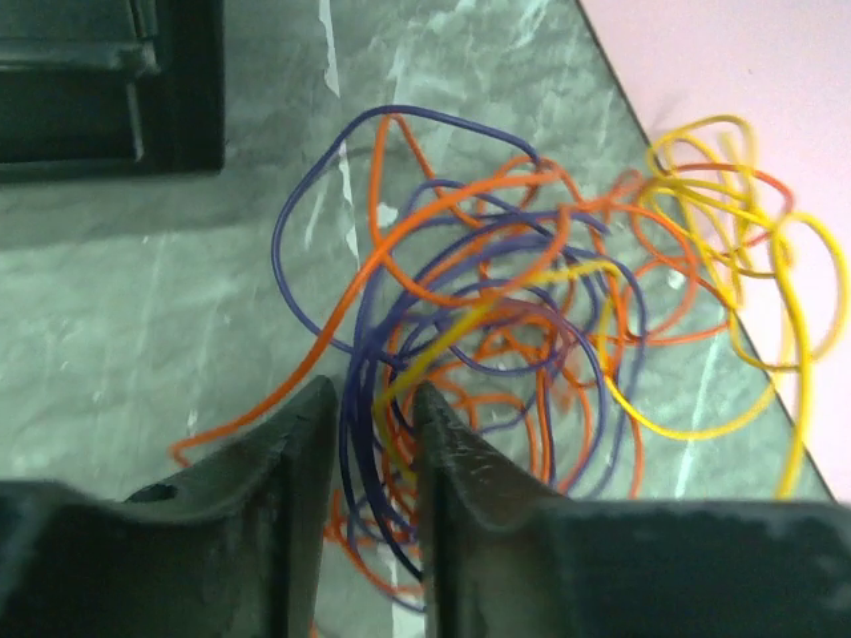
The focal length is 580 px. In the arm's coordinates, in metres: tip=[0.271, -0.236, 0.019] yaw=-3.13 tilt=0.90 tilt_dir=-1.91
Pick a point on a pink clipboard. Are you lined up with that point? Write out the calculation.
Pink clipboard: at (838, 72)
Spot straight below the gripper: (367, 387)
Gap right in the image ≈ 0.192 m
Gap up in the image ≈ 0.113 m
Image right, in the arm's axes = (cos(yaw), sin(yaw)) = (cos(-3.13), sin(-3.13)) = (-1.000, -0.012)
Image up, in the arm's axes = (-sin(yaw), cos(yaw)) = (0.012, -1.000)
Move = gap right × image right + gap up × image up = 0.192 × (-1.000, -0.012) + 0.113 × (0.012, -1.000) = (-0.191, -0.115) m
Goal = tip + move = (0.271, -0.236) + (-0.191, -0.115) = (0.080, -0.351) m
Distance to move = √((-0.191)² + (-0.115)²) = 0.223 m
Lined up (within 0.02 m)? 0.223 ≥ 0.02, so no
